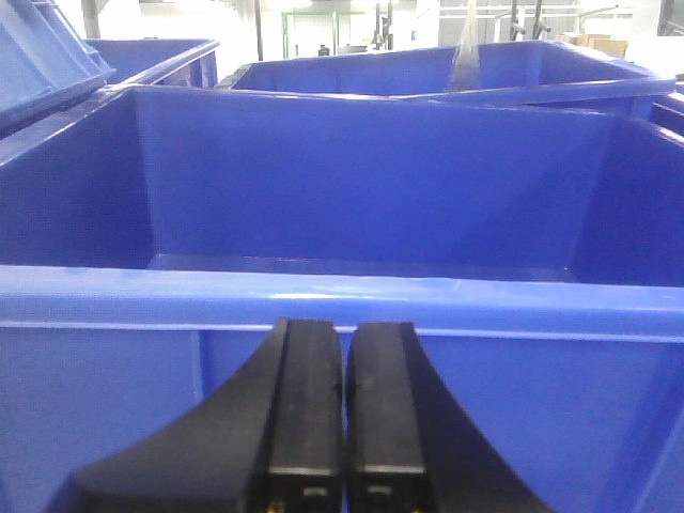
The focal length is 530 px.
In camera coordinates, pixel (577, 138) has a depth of 49.7 cm.
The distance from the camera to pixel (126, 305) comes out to 17.6 cm.
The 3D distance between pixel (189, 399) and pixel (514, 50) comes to 79.2 cm.
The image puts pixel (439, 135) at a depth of 49.3 cm.
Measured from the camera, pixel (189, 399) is 20.3 cm away.
